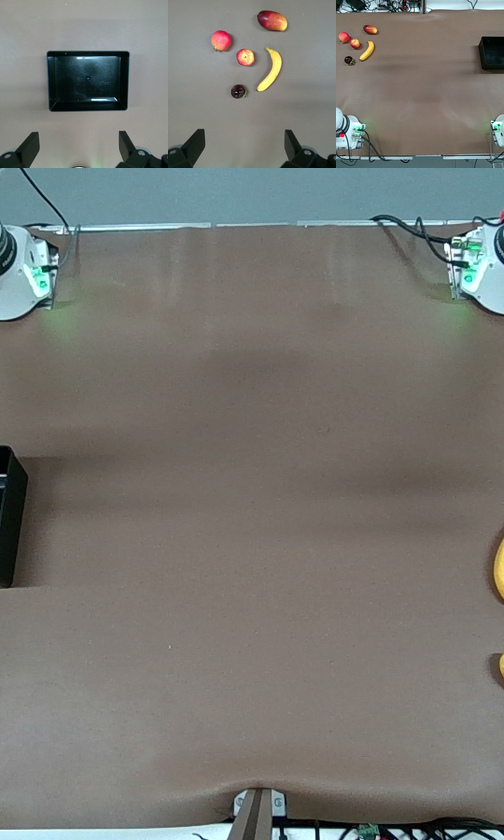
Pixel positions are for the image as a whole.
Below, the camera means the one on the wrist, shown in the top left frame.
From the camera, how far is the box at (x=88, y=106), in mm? 594
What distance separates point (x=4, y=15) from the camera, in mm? 595
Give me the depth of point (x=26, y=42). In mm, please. 612
